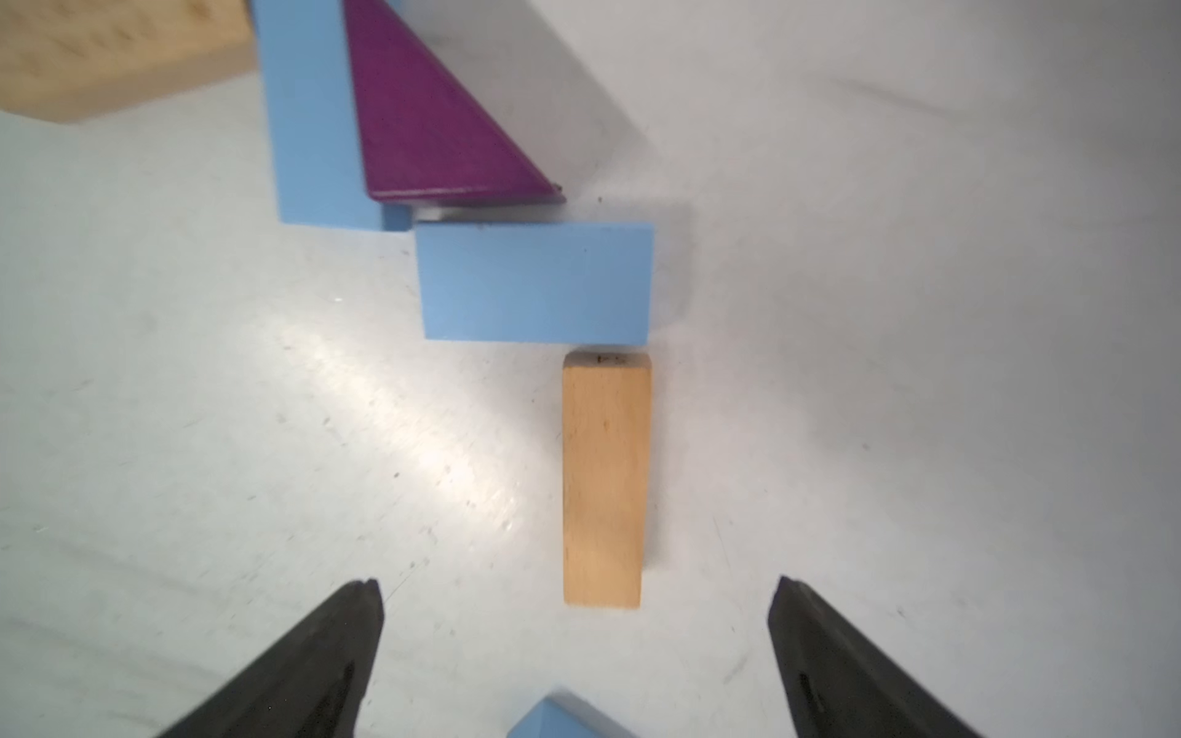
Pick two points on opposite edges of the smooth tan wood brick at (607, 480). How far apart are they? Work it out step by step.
Physical size ~ 2.4 cm
Edge pixels: (563, 480), (648, 480)
Apparent size = 648 - 563 = 85 px
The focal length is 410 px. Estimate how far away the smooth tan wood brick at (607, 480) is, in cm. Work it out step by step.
Distance = focal length * physical size / apparent size = 410 * 2.4 / 85 = 11.6 cm
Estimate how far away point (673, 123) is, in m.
0.104
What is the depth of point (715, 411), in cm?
12.4
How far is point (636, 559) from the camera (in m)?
0.122
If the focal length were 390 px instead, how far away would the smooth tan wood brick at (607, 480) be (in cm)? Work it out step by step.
Distance = focal length * physical size / apparent size = 390 * 2.4 / 85 = 11.0 cm
